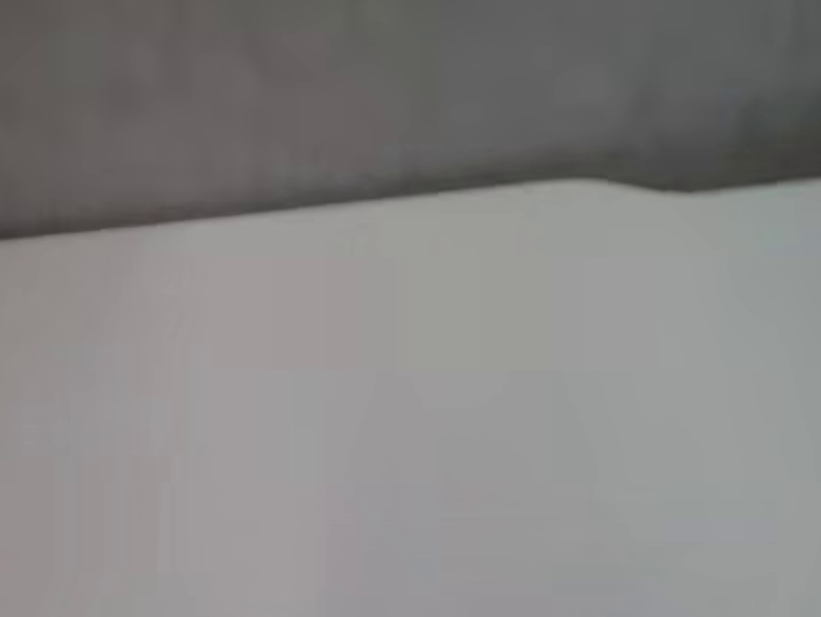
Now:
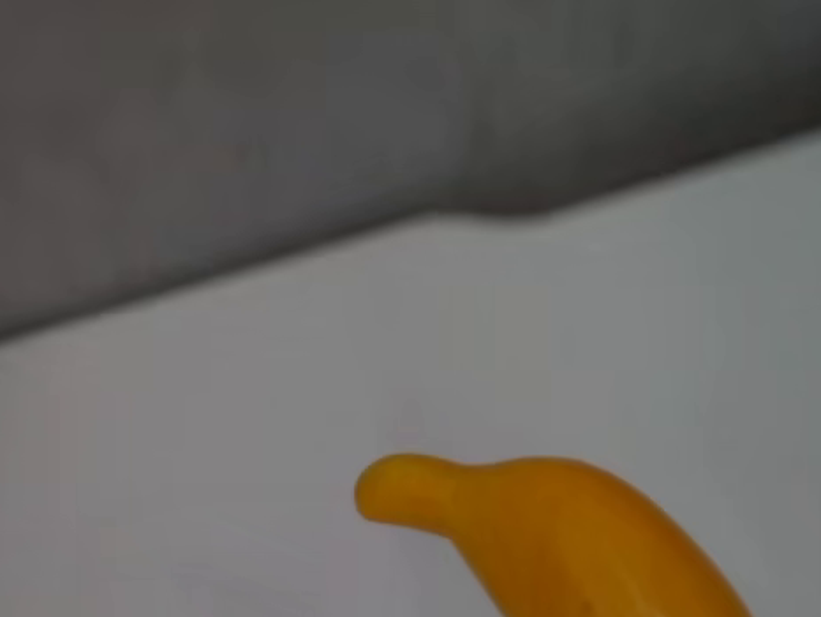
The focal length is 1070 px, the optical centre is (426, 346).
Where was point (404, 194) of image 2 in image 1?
[561, 153]
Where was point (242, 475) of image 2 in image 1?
[375, 381]
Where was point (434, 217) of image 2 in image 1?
[586, 181]
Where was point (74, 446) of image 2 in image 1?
[196, 332]
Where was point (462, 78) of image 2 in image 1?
[652, 37]
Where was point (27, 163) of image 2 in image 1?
[206, 38]
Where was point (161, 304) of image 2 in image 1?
[296, 218]
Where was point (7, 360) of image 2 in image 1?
[130, 247]
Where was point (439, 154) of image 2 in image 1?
[607, 115]
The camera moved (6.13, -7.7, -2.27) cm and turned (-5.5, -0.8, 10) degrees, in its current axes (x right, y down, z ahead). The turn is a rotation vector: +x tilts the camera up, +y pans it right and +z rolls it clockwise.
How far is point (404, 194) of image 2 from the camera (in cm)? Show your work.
In image 1: (561, 153)
Lens distortion: small
Corrected for the turn = (561, 153) rotated by (5.5, 0.8, -10) degrees = (534, 22)
Parallax in y = 22 − 194 = -172 px
Pixels from centre = 22 − 346 = -324 px
Depth = (focal length × move down − pixels from centre × move ahead) ÷ parallax = (1070 × (-7.7) − (-324) × (-2.27)) ÷ (-172) = (-8239 − 735.48) ÷ (-172) = -8974.48 ÷ (-172) = 52.2 cm
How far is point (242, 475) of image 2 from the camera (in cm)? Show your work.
In image 1: (375, 381)
Lens distortion: small
Corrected for the turn = (375, 381) rotated by (5.5, 0.8, -10) degrees = (388, 286)
Parallax in y = 286 − 475 = -189 px
Pixels from centre = 286 − 346 = -60 px
Depth = (focal length × move down − pixels from centre × move ahead) ÷ parallax = (1070 × (-7.7) − (-60) × (-2.27)) ÷ (-189) = (-8239 − 136.2) ÷ (-189) = -8375.2 ÷ (-189) = 44.3 cm
